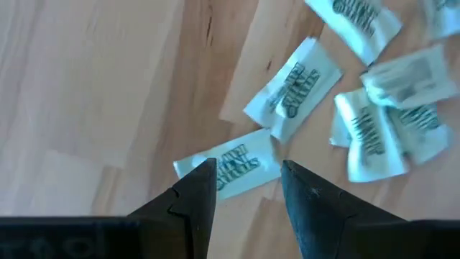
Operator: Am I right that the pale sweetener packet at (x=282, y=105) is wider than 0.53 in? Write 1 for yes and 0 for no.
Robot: 1
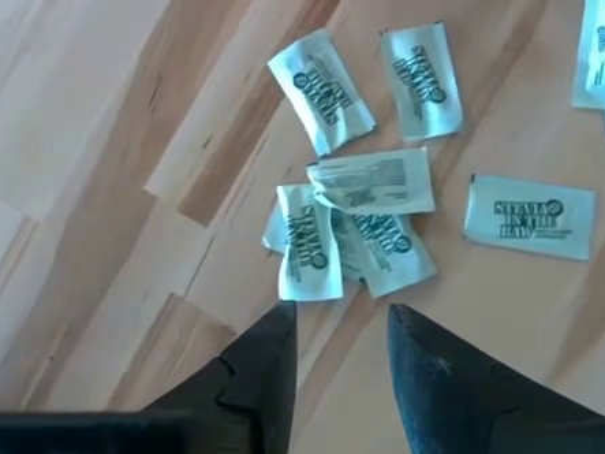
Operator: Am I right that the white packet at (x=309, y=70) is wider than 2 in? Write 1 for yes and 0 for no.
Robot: 0
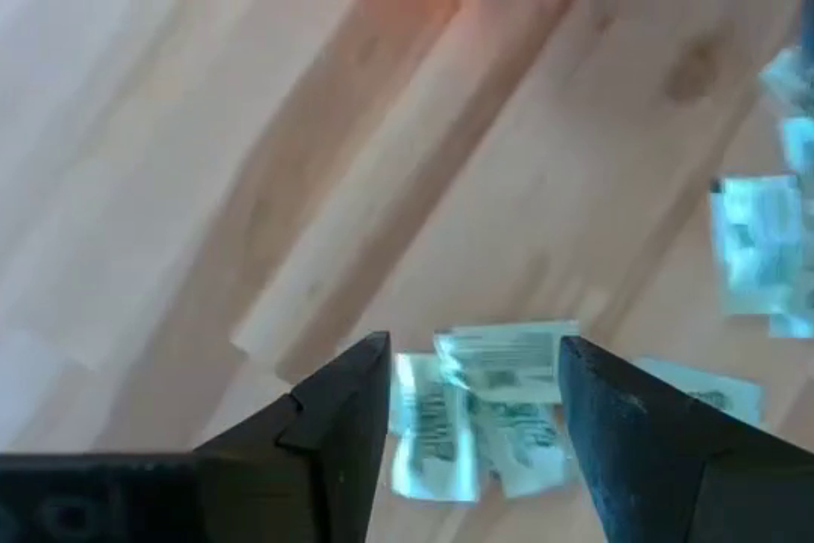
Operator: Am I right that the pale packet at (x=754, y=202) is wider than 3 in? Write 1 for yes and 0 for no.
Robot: 0
